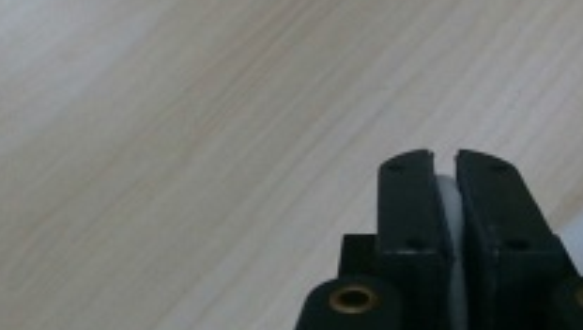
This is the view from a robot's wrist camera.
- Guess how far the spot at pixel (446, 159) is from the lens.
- 25.0 cm
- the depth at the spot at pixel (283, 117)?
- 27.8 cm
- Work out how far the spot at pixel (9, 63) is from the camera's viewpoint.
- 32.8 cm
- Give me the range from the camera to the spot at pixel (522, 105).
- 24.9 cm
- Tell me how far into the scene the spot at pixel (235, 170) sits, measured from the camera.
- 27.5 cm
